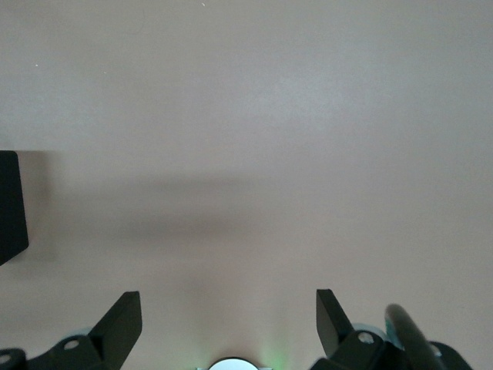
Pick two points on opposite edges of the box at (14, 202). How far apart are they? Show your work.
Actual size: about 22.4 cm
Endpoints: (14, 152), (14, 257)
Size in pixels = 257 - 152 = 105 px
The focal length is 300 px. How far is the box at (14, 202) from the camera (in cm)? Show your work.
Distance = focal length * actual size / size in pixels = 300 * 22.4 / 105 = 64.0 cm
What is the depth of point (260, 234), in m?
0.66
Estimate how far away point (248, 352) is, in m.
0.72
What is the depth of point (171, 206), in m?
0.65
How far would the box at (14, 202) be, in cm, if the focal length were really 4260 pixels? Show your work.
Distance = focal length * actual size / size in pixels = 4260 * 22.4 / 105 = 908.8 cm
